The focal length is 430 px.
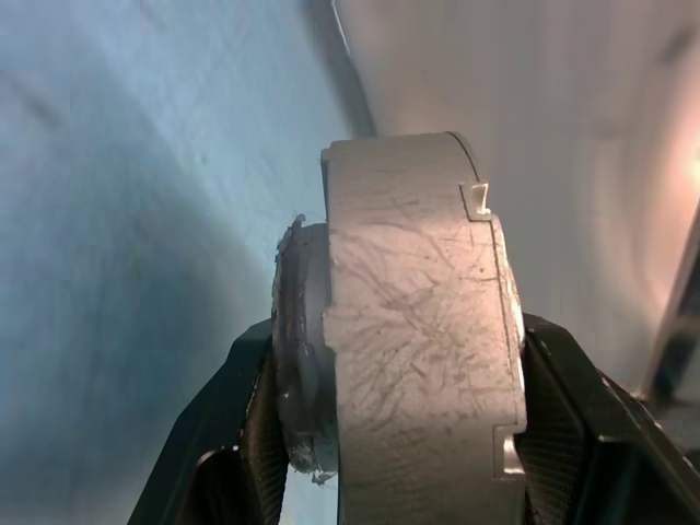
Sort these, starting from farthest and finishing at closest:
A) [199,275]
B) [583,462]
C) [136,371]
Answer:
[199,275], [136,371], [583,462]

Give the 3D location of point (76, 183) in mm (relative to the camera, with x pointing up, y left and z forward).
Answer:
(21, 67, 106)

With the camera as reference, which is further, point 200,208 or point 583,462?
point 200,208

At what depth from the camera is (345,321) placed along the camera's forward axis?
0.07 m

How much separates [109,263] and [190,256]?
3.3cm

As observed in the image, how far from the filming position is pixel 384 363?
0.213 ft

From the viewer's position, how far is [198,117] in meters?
0.16

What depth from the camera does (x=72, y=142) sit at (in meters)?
0.11

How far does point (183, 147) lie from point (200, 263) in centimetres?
4.0

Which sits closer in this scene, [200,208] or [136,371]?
[136,371]

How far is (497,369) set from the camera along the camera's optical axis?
66 mm

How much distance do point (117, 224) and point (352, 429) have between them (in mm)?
90

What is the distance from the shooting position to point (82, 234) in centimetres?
10.7

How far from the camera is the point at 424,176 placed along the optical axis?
0.263 ft

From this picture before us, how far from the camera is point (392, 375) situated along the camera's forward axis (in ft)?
0.21

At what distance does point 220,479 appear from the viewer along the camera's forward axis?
6.3 cm

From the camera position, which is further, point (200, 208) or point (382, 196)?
point (200, 208)

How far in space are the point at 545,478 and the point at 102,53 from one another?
145 millimetres

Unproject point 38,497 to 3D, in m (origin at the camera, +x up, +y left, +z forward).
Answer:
(-0.048, 0.065, 0.090)

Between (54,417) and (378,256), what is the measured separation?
8.2 centimetres

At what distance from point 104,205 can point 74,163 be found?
1.2 centimetres

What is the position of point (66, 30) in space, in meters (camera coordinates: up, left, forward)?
(0.060, 0.071, 0.107)

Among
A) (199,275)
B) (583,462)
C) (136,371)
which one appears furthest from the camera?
(199,275)
